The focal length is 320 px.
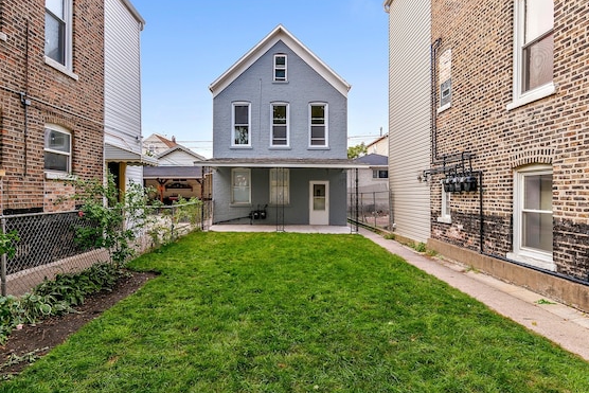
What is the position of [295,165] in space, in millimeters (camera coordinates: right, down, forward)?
(-8, -1157, 11911)

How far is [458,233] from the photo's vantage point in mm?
7888

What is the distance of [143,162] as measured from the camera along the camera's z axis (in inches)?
378

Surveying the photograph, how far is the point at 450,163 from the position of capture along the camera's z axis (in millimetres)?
8230

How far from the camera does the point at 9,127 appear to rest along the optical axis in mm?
5272

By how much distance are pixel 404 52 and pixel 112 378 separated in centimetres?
1248

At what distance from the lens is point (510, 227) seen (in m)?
6.16

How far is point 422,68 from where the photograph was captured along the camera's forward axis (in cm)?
994

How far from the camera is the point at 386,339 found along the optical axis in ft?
11.6

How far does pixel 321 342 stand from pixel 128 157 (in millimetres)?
7499

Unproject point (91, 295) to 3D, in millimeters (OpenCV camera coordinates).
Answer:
(-3075, 1487, 4713)

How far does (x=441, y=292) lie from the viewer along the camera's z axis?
17.3ft

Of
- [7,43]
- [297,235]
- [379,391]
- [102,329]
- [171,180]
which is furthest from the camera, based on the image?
[171,180]

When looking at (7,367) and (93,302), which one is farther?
(93,302)

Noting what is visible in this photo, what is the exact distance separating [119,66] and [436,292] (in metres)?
10.3

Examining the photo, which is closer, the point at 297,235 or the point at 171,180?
the point at 297,235

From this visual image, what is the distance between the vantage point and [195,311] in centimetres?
417

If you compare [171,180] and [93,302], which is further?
[171,180]

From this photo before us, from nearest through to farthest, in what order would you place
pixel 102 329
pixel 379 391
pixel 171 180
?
pixel 379 391 < pixel 102 329 < pixel 171 180

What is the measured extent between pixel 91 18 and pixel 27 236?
5846 mm

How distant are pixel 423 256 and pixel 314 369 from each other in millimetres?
6561

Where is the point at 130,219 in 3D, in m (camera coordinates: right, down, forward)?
(-3.41, 0.48, 6.47)

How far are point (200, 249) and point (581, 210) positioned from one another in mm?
7576
